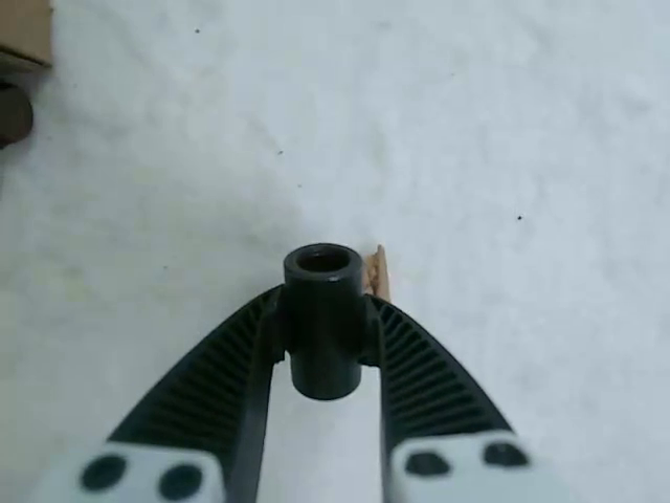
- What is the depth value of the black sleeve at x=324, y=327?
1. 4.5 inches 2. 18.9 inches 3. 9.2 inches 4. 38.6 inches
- 1.
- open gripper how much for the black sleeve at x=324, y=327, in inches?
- 0.9 inches
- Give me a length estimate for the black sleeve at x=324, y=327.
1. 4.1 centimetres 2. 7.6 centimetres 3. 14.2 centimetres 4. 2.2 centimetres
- 1.
